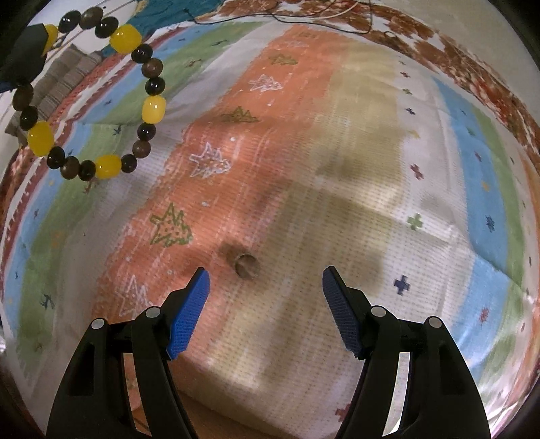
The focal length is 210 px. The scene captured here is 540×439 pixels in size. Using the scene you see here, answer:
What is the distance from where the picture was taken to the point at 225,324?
134 millimetres

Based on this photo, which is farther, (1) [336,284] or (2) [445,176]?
(2) [445,176]

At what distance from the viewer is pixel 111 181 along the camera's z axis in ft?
0.564

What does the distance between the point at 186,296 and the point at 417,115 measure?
12.48 inches

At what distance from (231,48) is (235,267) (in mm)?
345

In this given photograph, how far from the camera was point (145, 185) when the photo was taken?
0.553 ft

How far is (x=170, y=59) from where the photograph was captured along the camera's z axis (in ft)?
0.860

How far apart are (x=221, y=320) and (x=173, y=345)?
0.245 feet

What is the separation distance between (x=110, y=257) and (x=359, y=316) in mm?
191

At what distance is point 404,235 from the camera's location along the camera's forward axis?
0.482 ft

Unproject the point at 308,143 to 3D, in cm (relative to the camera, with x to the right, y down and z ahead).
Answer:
(3.6, -7.1, 18.0)

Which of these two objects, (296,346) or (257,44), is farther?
(257,44)

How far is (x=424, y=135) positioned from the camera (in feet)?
0.609

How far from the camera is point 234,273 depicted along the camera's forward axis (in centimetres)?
14.7

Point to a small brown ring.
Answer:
(247, 265)

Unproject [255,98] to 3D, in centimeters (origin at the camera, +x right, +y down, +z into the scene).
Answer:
(-1.6, -13.8, 20.6)

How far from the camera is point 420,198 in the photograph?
0.156 m

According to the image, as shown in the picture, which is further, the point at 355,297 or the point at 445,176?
the point at 445,176
